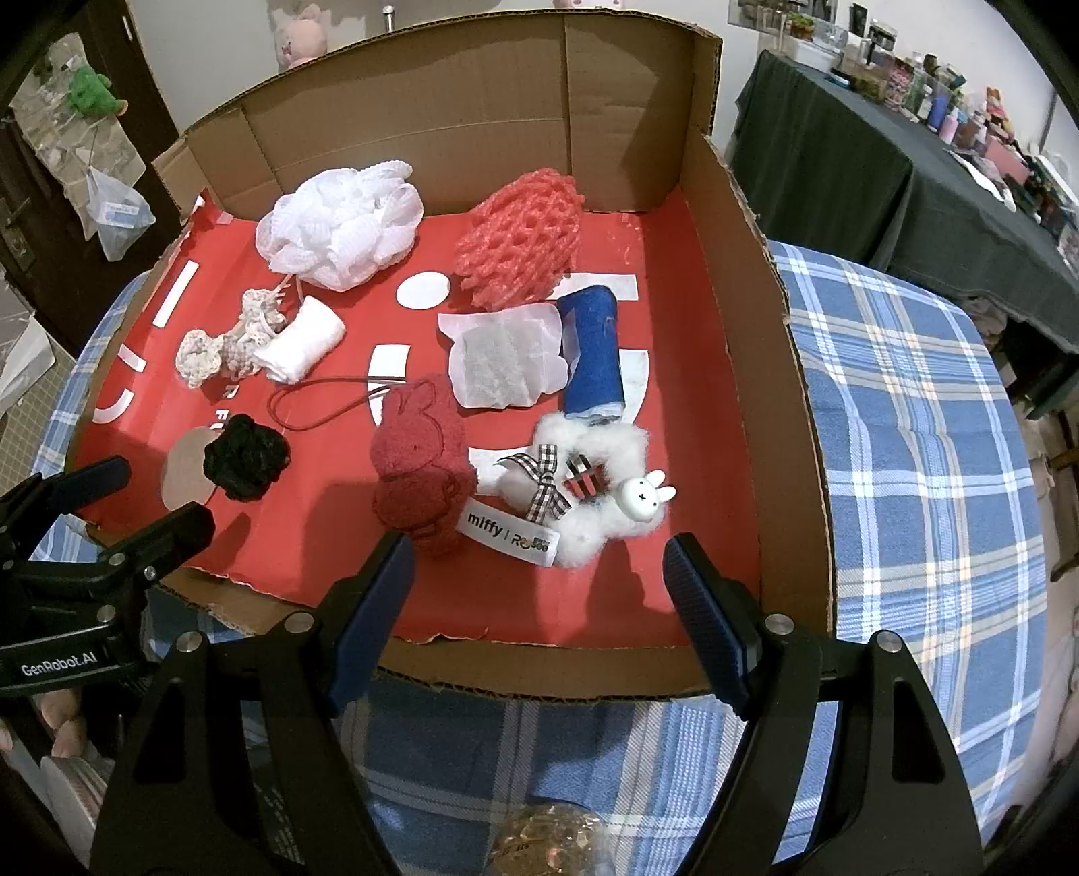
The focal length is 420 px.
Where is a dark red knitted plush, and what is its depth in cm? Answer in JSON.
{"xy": [421, 463], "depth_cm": 14.1}
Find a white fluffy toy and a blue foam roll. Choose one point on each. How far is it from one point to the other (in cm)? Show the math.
White fluffy toy: pixel (634, 506), depth ~ 14.1 cm
Blue foam roll: pixel (590, 311), depth ~ 18.6 cm
Offset across the image ~ 8.2 cm
Depth offset = 18.6 - 14.1 = 4.5 cm
Straight-line distance = sqrt(offset across the image**2 + depth offset**2) = sqrt(8.2**2 + 4.5**2) = 9.4 cm
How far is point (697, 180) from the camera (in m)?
0.178
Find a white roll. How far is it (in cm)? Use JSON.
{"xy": [316, 329], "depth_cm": 19.1}
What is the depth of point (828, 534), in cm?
7.9
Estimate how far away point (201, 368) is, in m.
0.170
